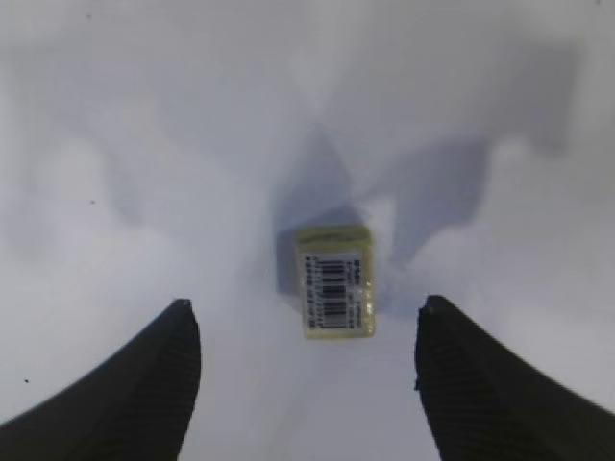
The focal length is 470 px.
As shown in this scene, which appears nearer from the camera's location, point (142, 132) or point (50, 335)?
point (142, 132)

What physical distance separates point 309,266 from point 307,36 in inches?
2.48

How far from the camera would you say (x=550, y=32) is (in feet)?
0.408

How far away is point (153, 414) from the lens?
0.088 metres

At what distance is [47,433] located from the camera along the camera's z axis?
0.066 metres

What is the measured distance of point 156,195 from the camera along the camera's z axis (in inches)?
5.57

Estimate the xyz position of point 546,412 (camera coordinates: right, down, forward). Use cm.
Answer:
(3.5, 2.9, 7.0)

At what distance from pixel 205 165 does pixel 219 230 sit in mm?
21

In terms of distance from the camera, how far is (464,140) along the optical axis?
0.134 metres

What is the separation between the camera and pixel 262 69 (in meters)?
0.129

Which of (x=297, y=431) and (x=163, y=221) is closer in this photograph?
(x=163, y=221)

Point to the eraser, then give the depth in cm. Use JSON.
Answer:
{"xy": [334, 280], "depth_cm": 13.6}

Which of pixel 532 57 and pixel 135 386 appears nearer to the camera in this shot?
pixel 135 386

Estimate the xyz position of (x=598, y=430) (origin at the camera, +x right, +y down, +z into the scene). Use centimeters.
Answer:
(3.9, 3.0, 6.5)

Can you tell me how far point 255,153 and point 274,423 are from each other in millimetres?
99

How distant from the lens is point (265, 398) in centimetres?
16.6

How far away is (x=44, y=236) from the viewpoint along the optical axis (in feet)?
0.482

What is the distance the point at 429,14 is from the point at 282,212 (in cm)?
6.8
